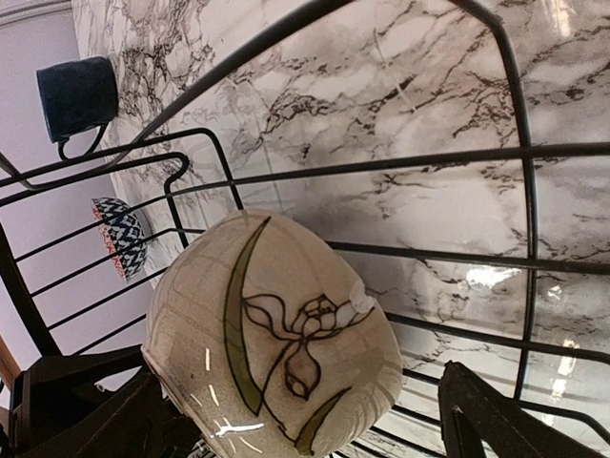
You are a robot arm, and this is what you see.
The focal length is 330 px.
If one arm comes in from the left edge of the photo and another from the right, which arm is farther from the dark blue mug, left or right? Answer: right
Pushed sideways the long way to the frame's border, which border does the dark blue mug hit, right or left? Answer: right
